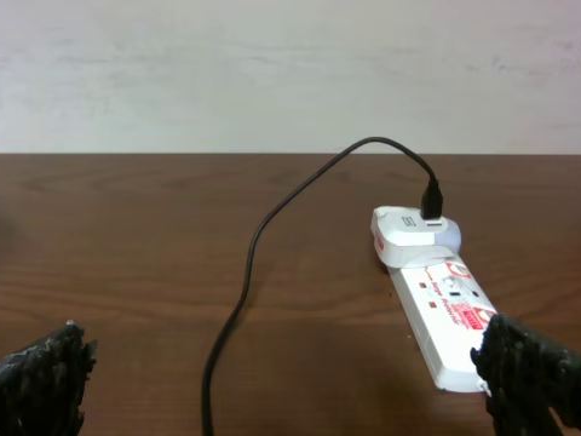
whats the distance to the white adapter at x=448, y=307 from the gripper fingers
Approximately 0.246 metres.
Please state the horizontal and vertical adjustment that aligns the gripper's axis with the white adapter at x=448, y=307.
Right: 0.132 metres; down: 0.116 metres.
